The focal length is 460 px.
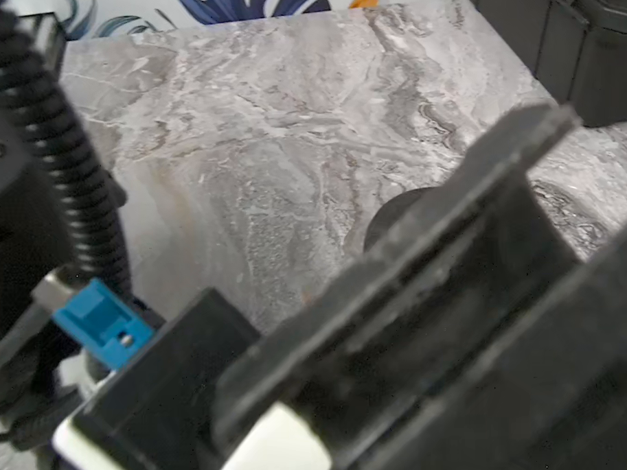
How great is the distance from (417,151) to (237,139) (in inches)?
6.25

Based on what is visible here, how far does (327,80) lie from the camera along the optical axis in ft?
1.603

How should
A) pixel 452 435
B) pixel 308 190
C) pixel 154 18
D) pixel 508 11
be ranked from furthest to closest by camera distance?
1. pixel 154 18
2. pixel 508 11
3. pixel 308 190
4. pixel 452 435

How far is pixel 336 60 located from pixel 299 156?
0.169 meters

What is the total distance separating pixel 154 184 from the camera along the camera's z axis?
1.317ft

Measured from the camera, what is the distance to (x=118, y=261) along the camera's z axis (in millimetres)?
116

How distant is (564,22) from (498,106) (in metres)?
0.096

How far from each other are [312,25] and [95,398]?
561 mm

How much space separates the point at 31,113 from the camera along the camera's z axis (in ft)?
0.315

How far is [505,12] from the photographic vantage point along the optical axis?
20.11 inches

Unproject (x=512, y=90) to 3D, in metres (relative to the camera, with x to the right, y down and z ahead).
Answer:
(0.212, -0.144, 0.450)

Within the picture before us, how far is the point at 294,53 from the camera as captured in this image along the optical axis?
1.751ft

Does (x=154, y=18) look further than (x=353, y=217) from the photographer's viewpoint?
Yes

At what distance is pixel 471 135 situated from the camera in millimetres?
404

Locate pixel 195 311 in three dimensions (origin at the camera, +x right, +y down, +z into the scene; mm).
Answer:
(-21, 13, 99)

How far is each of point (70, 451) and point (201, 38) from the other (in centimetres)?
54.4

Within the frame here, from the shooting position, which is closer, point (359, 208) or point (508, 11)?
point (359, 208)

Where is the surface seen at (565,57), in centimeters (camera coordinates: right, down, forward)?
(24.7, -16.4, 40.1)

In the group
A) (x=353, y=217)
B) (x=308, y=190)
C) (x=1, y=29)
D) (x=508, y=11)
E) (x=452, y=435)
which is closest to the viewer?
(x=452, y=435)

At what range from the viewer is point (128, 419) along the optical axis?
0.296 feet

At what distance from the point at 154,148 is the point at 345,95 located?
0.177m

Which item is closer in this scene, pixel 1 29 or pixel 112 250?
pixel 1 29

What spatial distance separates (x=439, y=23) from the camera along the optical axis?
568 mm
